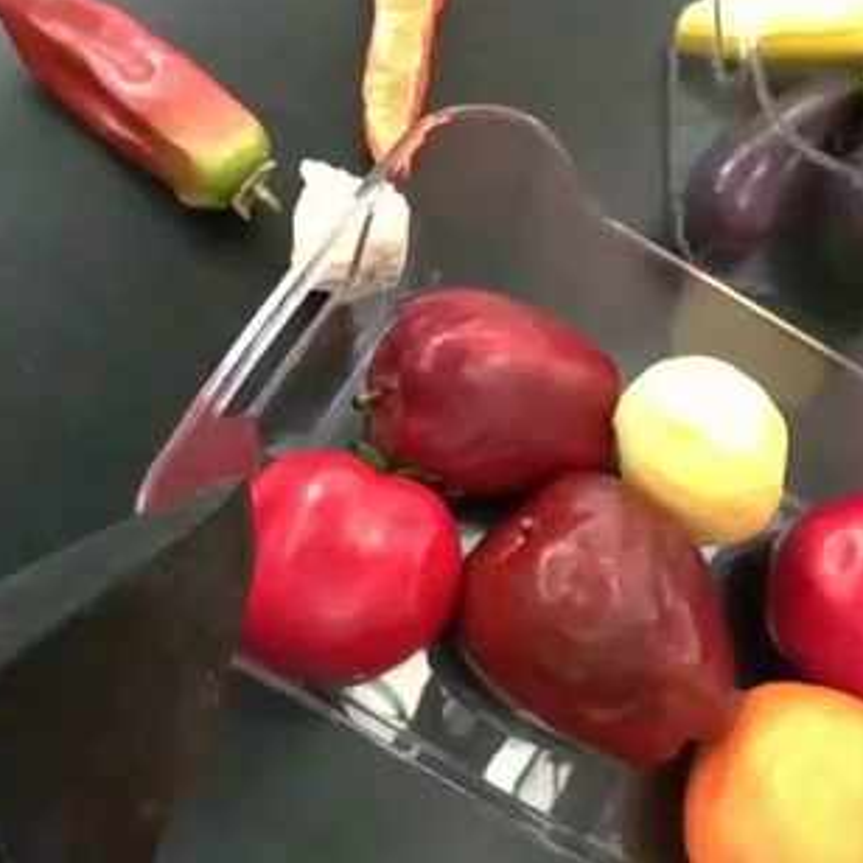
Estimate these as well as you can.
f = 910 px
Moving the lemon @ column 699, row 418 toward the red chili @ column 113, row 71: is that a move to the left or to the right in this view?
left
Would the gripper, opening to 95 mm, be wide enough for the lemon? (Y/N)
Y
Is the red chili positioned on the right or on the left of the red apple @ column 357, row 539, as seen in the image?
left
